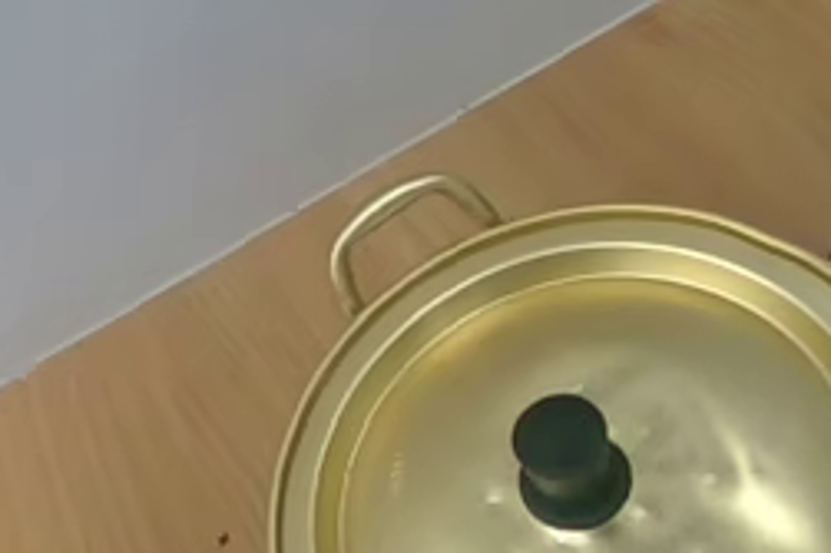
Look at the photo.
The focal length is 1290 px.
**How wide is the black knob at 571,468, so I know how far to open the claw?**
24 mm.

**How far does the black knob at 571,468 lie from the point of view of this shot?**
304 mm.

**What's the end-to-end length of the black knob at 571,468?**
34 mm.

